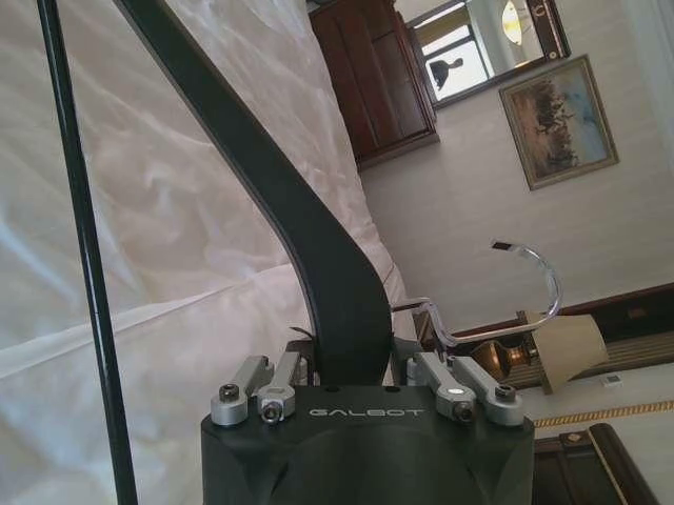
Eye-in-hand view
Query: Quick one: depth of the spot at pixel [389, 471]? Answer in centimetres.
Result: The camera is 9.5 centimetres from the spot at pixel [389, 471].
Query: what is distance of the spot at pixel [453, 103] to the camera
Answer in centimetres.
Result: The spot at pixel [453, 103] sits about 321.8 centimetres away.
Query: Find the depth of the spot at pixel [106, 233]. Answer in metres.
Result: 0.419 metres, roughly.
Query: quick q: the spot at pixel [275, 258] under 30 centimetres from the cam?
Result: No
